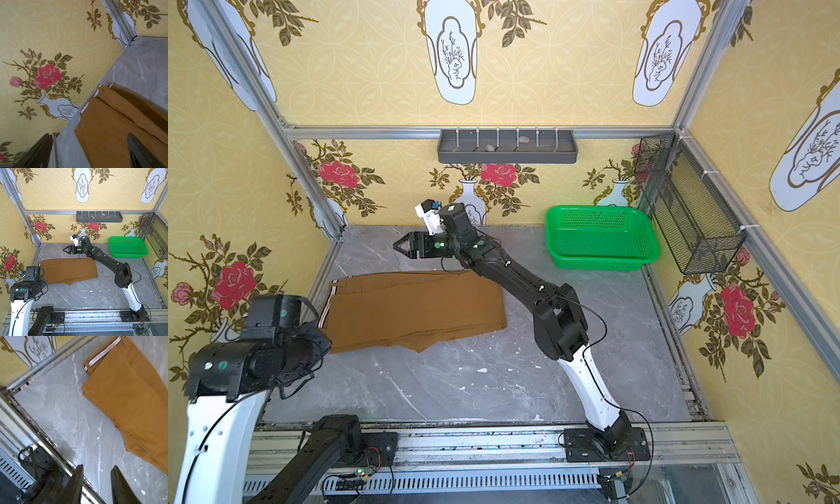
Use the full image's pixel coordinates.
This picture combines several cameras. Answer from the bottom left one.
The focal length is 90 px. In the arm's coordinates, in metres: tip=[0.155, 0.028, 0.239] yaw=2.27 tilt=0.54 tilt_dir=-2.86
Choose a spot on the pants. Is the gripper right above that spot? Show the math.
Pants: pixel (142, 405)
Spot straight below the gripper: (79, 434)
Offset right in the image ≈ 0.241 m
Offset up in the image ≈ 0.098 m
Image right, in the arm's axes = (cos(yaw), sin(yaw)) = (cos(2.27), sin(2.27)) = (-0.644, 0.765)
Image up, in the arm's axes = (-sin(yaw), cos(yaw)) = (-0.765, -0.644)
Move = offset right × image right + offset up × image up = 0.241 × (-0.644, 0.765) + 0.098 × (-0.765, -0.644) = (-0.230, 0.121) m
New position = tip + move = (0.155, 0.028) + (-0.230, 0.121) = (-0.075, 0.149) m
Length of the move = √((-0.230)² + 0.121²) = 0.260 m
Lined up (within 0.02 m)? 0.260 ≥ 0.02, so no
